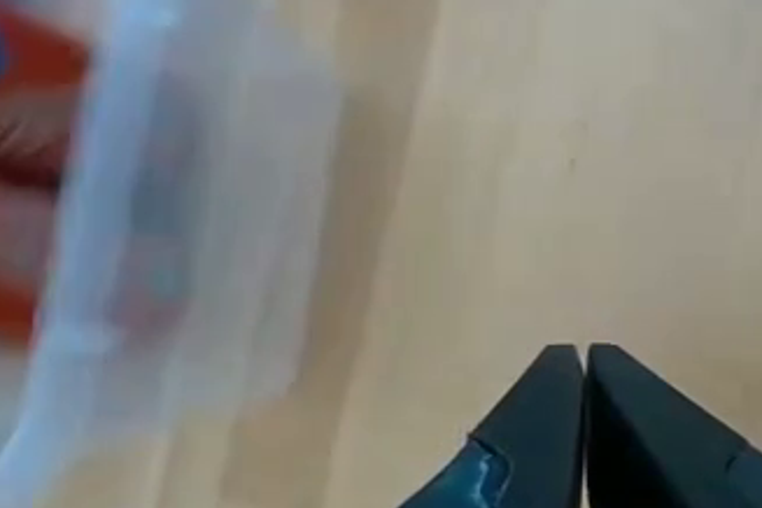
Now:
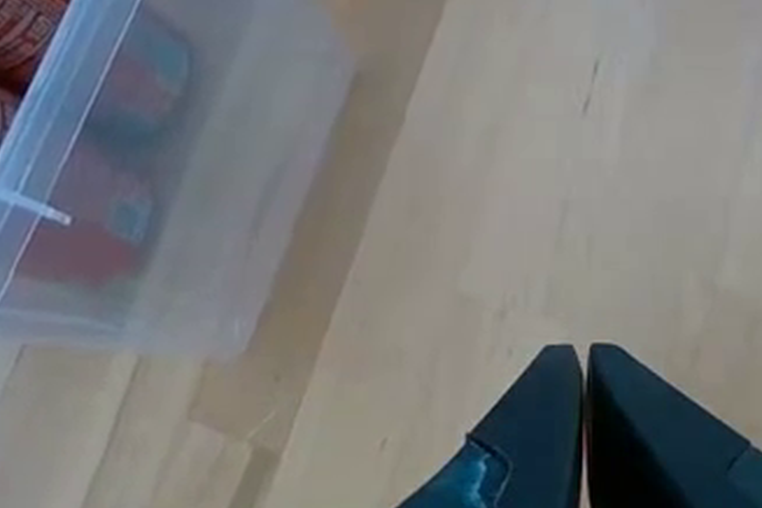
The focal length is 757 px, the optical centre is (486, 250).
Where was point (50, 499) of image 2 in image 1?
out of view
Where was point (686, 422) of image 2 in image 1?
on the gripper
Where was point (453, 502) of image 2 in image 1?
on the gripper
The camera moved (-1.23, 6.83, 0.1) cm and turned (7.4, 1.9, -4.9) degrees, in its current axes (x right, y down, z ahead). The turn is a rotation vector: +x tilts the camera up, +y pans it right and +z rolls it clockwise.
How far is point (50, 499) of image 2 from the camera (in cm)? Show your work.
Match in image 1: out of view, so can't triangulate
Depth by eye ≈ 30.8 cm
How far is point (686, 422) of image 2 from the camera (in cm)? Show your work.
Match in image 1: it moves with the camera, so can't triangulate
Depth by eye ≈ 7.8 cm
